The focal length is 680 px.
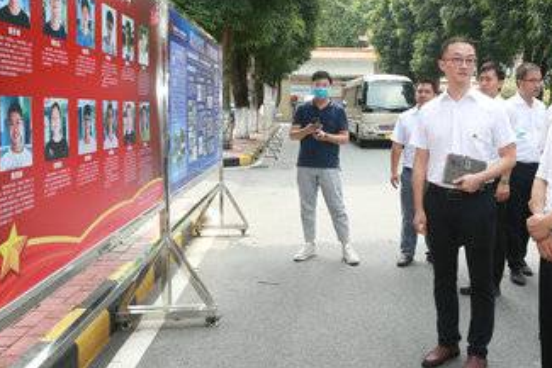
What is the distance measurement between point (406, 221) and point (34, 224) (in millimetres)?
4385

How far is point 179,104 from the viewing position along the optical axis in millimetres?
5589

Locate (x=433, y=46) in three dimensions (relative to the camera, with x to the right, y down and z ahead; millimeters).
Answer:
(7721, -6727, 31941)

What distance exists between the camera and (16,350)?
4164 millimetres

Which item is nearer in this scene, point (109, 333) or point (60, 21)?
point (60, 21)

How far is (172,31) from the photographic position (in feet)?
17.3

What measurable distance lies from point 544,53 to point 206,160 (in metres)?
14.4

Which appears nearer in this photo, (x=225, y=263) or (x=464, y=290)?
(x=464, y=290)

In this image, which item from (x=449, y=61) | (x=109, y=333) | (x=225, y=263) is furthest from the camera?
(x=225, y=263)

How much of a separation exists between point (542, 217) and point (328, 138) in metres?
3.88

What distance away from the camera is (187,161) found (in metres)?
6.02

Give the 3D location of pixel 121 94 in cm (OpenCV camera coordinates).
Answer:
(-88, -53, 406)

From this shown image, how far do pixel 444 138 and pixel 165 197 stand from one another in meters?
2.21

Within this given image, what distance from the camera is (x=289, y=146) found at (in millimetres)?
22700

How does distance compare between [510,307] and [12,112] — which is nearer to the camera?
[12,112]

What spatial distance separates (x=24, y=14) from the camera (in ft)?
9.00

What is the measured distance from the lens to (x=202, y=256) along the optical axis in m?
7.12

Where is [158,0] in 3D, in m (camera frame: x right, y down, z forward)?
(-0.81, -1.29, 4.81)

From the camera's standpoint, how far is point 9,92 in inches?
104

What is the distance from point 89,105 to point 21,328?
1751 millimetres

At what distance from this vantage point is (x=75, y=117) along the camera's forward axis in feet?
11.0

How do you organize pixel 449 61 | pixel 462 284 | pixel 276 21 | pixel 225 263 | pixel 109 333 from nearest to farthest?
pixel 449 61 < pixel 109 333 < pixel 462 284 < pixel 225 263 < pixel 276 21

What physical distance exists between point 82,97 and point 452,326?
2.41 meters
